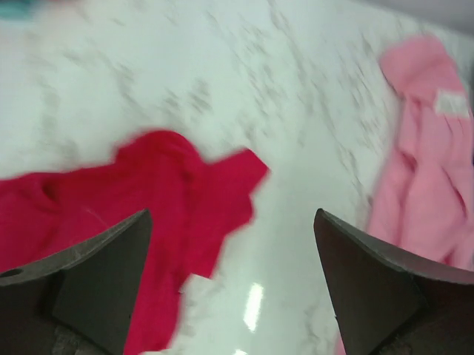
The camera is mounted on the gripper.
in this photo, which way does the white label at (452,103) have to slide to end up at the crimson cloth at (196,200): right or left? Left.
Which vertical direction in the frame gets the crimson cloth at (196,200) over to the white label? Up.
Would the fingertips move past the white label with the gripper advancing 5.9 inches? Yes or no? No.
